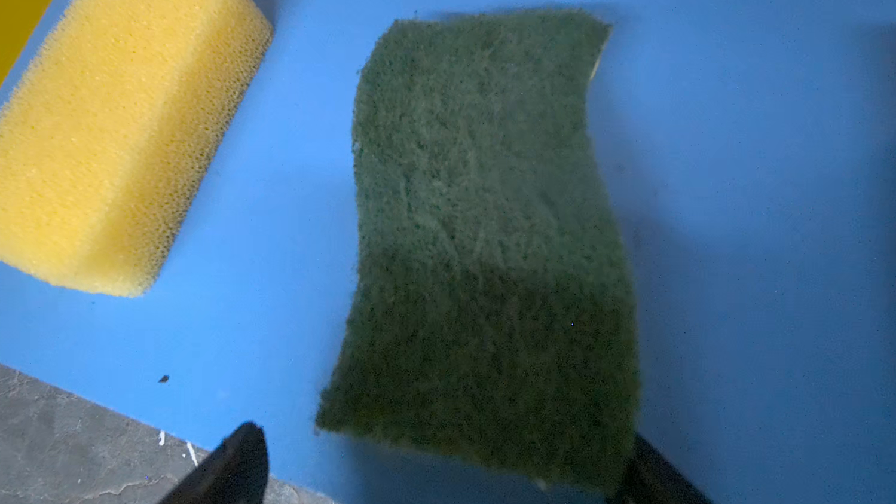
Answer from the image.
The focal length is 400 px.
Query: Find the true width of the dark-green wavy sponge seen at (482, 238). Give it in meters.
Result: About 0.065 m
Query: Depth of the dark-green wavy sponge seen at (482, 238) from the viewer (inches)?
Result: About 3.9 in
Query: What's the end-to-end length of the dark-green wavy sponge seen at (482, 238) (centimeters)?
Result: About 11.1 cm
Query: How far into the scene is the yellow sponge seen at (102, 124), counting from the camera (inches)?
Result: About 5.2 in
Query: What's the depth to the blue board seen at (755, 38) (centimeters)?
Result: About 12.3 cm
